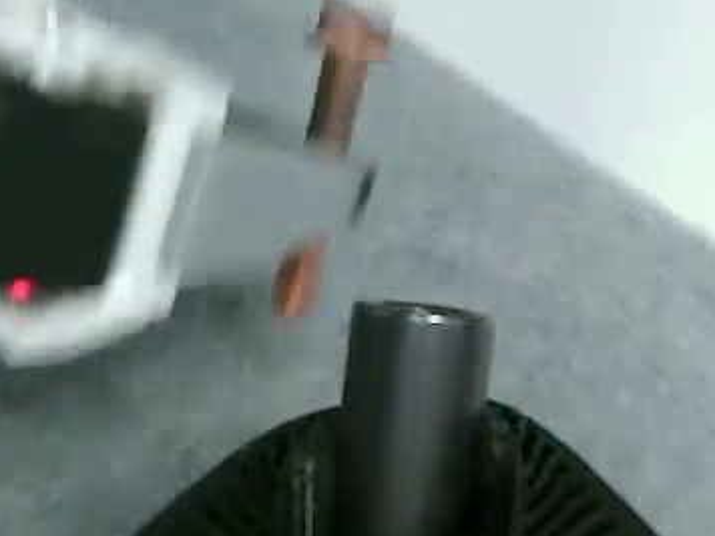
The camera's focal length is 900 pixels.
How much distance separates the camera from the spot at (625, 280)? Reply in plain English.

Somewhere near 42.9 cm.

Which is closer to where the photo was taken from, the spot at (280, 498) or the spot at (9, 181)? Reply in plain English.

the spot at (280, 498)

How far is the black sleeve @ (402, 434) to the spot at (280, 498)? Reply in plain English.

I'd say 1.8 cm.

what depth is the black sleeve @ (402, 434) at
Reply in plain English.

Looks like 11.7 cm.

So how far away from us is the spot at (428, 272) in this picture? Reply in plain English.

About 38.8 cm from the camera.

